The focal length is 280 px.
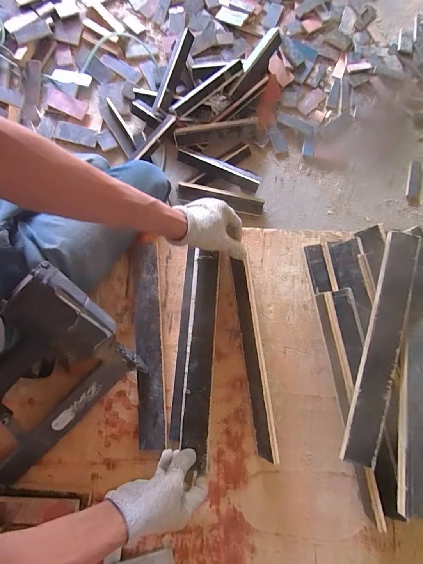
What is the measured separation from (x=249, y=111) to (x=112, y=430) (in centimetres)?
143.6

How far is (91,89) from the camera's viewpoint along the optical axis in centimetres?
139.7

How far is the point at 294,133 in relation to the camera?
1353mm

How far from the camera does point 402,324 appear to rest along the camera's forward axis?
444 mm

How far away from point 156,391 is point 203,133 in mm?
1172

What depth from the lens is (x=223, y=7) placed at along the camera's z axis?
1.473 metres

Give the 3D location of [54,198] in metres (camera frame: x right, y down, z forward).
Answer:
(-0.185, -0.098, 0.333)

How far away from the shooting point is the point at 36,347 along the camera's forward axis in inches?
17.69

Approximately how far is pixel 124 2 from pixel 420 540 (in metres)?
2.288

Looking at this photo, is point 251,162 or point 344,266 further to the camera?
point 251,162

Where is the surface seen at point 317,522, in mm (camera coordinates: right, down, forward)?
(184, 417, 489)

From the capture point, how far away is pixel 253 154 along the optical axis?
52.59 inches

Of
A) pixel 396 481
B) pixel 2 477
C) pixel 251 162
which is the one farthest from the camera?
pixel 251 162

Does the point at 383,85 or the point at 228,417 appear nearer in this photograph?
the point at 228,417

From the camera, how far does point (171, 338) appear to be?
0.543 m

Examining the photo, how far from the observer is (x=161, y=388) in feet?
1.663

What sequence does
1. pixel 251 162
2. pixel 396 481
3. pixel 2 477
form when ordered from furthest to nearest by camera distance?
pixel 251 162
pixel 2 477
pixel 396 481

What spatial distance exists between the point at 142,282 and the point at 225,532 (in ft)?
1.505

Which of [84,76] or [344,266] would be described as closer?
[344,266]

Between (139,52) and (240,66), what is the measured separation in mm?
519

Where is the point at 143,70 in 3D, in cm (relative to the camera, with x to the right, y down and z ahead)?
(-34.3, -106.6, 142.0)

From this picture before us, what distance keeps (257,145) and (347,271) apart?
1032 mm

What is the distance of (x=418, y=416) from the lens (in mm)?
426
